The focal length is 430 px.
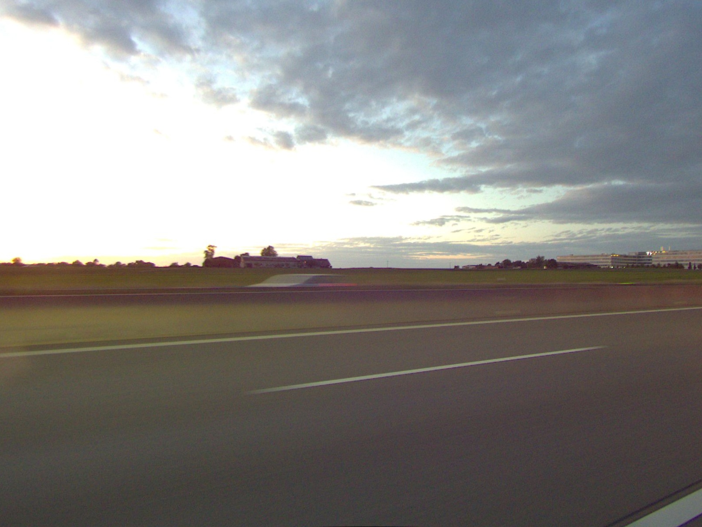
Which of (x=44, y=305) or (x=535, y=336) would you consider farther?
(x=535, y=336)

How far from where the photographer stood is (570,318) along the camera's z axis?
498 inches

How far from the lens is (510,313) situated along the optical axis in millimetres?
13046

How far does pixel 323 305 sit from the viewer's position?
406 inches

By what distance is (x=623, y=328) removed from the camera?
10559mm

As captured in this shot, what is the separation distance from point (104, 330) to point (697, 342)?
11.8m

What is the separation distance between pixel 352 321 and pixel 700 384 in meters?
6.77

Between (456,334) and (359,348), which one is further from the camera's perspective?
(456,334)

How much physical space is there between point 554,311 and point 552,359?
7.79m

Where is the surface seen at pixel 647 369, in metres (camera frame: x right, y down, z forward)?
(4.49, 1.54, 6.34)

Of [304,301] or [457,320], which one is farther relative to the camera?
[457,320]

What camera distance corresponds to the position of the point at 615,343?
842 cm

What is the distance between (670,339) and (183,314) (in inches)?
406

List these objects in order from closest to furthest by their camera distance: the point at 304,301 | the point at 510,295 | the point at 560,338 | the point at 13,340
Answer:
the point at 13,340 < the point at 560,338 < the point at 304,301 < the point at 510,295

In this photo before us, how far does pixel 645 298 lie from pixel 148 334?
1788 cm

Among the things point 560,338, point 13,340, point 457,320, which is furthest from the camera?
point 457,320

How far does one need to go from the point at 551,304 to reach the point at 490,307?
284 centimetres

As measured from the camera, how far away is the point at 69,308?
316 inches

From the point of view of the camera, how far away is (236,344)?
8.05 metres

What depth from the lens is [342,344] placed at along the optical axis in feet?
26.0

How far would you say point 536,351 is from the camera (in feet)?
24.8

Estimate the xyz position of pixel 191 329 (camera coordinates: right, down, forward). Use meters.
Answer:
(-3.18, 1.27, 8.79)

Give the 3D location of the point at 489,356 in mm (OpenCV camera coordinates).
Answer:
(2337, 1493, 7136)
